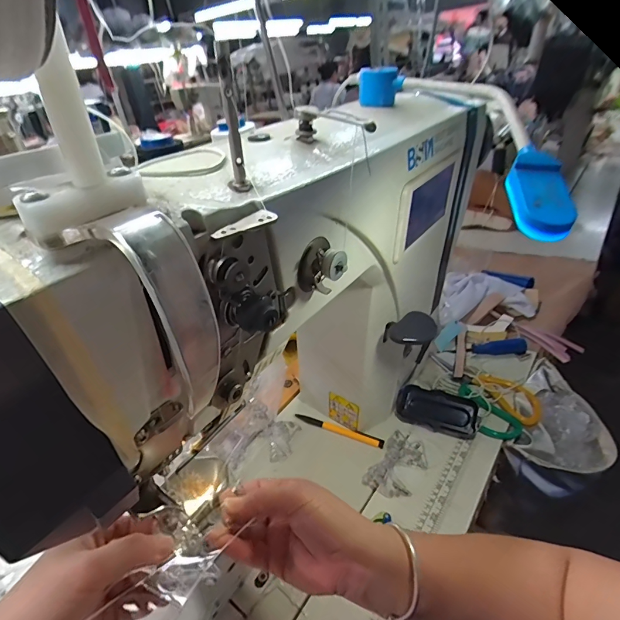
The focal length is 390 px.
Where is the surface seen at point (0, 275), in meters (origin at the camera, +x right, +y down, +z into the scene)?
(-0.116, -0.013, 0.147)

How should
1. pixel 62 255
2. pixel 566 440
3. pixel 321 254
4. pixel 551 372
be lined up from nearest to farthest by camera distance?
pixel 62 255 < pixel 321 254 < pixel 566 440 < pixel 551 372

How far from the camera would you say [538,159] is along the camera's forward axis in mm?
231

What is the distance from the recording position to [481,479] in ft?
1.645

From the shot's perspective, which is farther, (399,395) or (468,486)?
(399,395)

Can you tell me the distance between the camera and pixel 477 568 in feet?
1.002

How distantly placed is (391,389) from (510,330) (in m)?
0.284

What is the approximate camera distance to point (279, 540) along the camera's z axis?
31.5 cm

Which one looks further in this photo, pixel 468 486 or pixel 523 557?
pixel 468 486

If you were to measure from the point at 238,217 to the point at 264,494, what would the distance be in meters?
0.208

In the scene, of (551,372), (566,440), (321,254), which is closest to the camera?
(321,254)

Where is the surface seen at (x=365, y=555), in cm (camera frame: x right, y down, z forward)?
(4.0, 17.5, 28.1)

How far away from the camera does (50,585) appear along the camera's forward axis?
0.221 m

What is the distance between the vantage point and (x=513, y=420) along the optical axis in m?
0.557

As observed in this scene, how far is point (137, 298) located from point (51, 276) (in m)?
0.037

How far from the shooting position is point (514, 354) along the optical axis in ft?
2.175

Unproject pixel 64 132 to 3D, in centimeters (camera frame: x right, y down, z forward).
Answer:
(-9.2, -6.7, 14.8)

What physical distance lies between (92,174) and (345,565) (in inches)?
11.31

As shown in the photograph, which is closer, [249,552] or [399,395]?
[249,552]

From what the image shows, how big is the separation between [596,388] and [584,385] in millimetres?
48

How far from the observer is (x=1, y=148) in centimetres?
16.8

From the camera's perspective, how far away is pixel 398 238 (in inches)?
14.69
